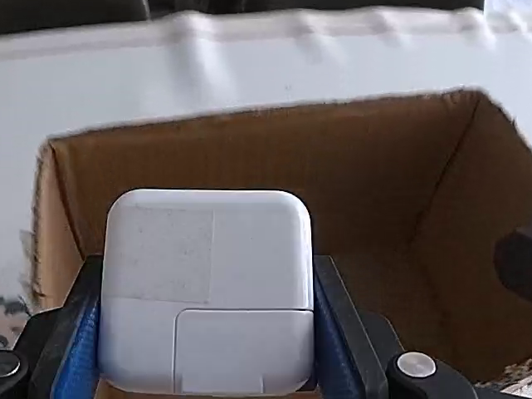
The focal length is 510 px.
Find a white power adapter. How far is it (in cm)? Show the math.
Position in the image: (205, 274)
Endpoints: (102, 292), (313, 293)
Size in pixels = √((313 - 102)² + (293 - 292)²) = 211 px
Real size ≈ 4.2 cm
Distance = focal length × real size / size in pixels = 510 × 4.2 / 211 = 10.2 cm
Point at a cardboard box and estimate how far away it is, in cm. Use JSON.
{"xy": [412, 189], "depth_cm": 30.4}
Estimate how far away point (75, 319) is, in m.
0.091
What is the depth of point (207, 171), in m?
0.260
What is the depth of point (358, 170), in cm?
28.1
